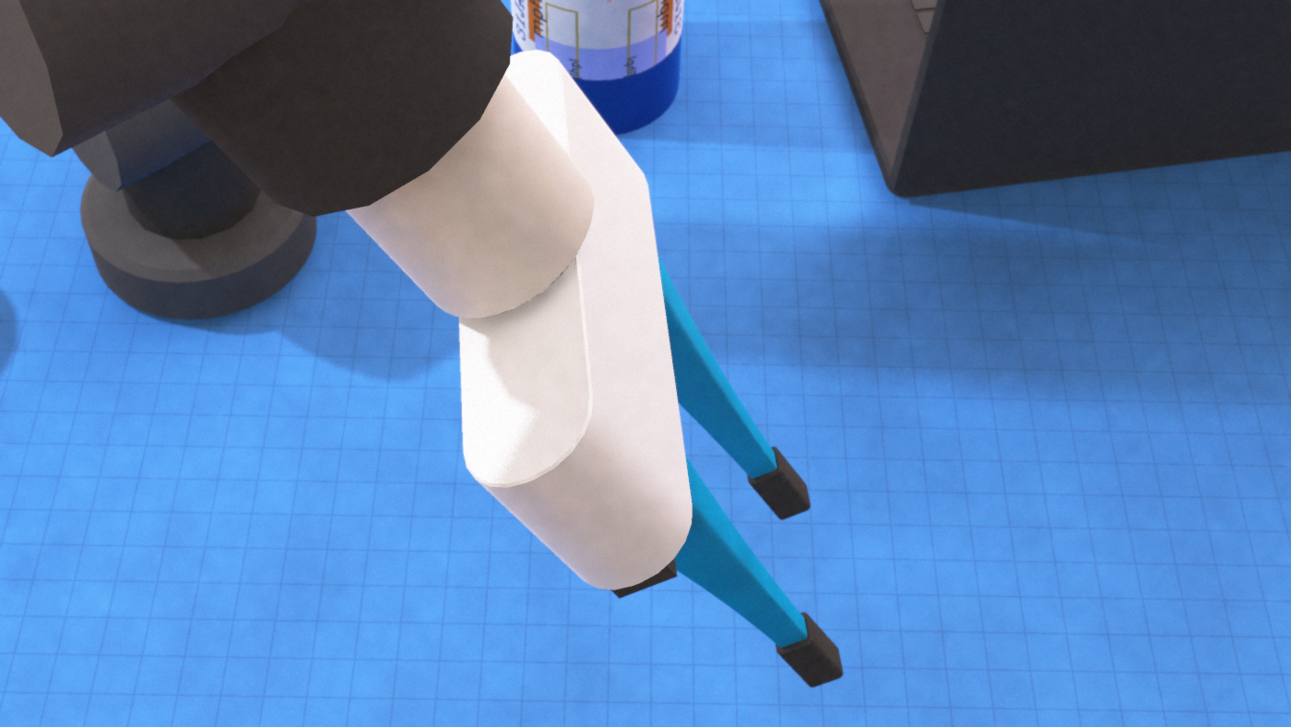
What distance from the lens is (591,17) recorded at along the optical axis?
0.838 meters

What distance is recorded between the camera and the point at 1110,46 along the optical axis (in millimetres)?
802

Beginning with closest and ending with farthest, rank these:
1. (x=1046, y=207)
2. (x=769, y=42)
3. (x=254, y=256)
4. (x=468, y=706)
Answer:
(x=468, y=706), (x=254, y=256), (x=1046, y=207), (x=769, y=42)

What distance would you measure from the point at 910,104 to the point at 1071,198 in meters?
0.115

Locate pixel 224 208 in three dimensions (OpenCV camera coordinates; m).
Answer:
(-0.194, -0.071, 0.801)

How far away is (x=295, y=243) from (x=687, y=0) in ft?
0.919

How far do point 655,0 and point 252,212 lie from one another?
0.219 metres

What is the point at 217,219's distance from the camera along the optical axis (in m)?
0.803

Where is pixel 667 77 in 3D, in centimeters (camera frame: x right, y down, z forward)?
(1.1, -14.7, 89.6)

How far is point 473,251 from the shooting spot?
1.198 ft

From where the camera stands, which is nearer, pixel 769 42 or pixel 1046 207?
pixel 1046 207

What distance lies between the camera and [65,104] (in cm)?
28.4

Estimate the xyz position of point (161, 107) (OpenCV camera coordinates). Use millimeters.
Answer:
(-202, -107, 726)

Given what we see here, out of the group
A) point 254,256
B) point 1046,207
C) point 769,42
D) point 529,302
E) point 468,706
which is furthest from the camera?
point 769,42

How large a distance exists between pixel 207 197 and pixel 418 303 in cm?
11.0

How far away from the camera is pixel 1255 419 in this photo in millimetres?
801

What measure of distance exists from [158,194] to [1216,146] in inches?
20.66

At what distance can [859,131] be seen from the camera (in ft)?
2.982

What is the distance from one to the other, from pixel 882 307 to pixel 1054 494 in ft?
0.413

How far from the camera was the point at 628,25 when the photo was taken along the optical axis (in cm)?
84.6

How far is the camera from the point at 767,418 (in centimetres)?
79.5

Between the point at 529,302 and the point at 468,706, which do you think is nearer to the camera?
the point at 529,302

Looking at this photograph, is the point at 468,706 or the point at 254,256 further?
the point at 254,256
